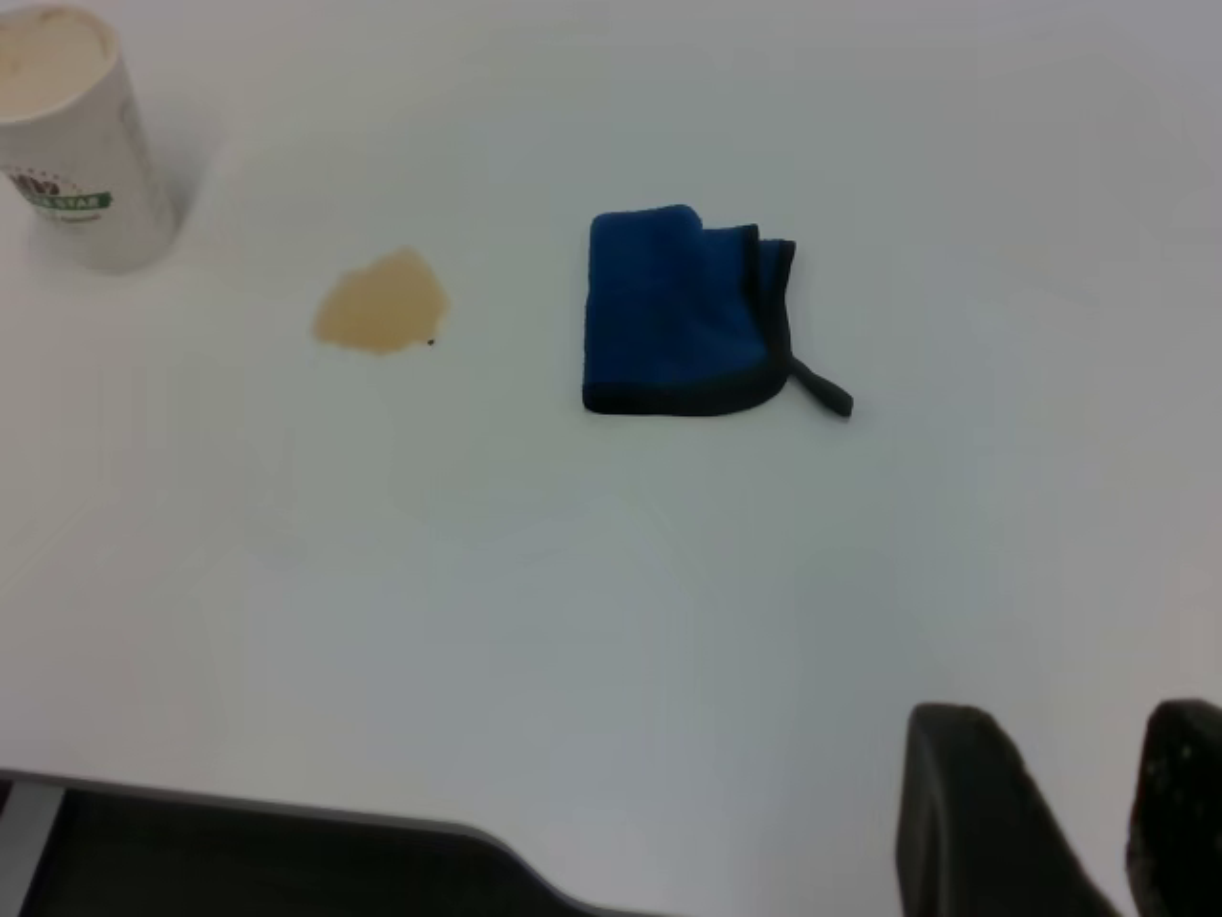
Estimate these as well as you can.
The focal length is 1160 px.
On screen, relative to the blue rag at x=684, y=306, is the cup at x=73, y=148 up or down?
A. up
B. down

A. up

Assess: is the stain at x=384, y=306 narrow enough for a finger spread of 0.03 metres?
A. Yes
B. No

B. No

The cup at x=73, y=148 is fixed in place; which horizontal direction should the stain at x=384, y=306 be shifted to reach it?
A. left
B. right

A. left

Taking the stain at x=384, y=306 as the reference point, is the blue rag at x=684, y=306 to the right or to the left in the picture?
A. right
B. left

A. right

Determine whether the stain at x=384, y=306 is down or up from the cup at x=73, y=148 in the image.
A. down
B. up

A. down

